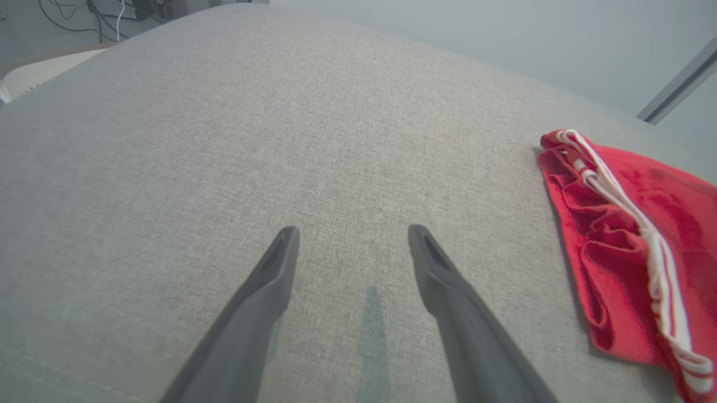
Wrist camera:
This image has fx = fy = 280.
How far are point x=229, y=374 and the garment at x=628, y=240 from each other, in mm? A rough figure will do. Answer in JSON.
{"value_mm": 204}
I wonder if the garment at x=628, y=240 is further away from the camera than point x=603, y=197. Answer in JSON.
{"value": false}
Let me know the depth of point x=229, y=374. (in mm) A rough figure will do. Answer in JSON.
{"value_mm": 57}
In this picture, how far from the camera is point x=654, y=149, in mm? A rough figure will do. Answer in JSON.
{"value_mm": 289}
Checking: how far is point x=482, y=28 from my camera right now, in mm? A rough figure will do. Answer in JSON.
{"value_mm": 575}
